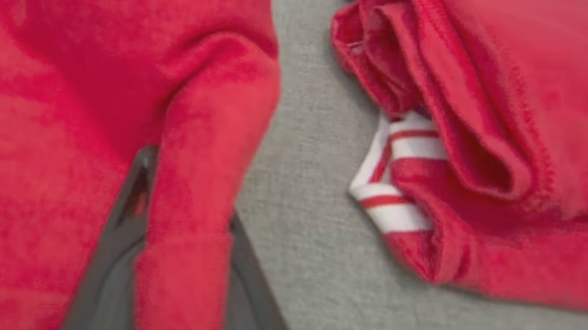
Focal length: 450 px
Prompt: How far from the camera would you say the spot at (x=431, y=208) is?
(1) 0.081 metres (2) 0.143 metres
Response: 2

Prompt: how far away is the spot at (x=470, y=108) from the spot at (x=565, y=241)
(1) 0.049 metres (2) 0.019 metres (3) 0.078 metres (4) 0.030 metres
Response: 1

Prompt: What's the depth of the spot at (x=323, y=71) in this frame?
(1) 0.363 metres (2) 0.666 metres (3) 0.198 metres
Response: 3

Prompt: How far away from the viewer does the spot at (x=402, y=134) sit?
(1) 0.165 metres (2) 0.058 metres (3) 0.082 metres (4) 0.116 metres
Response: 1

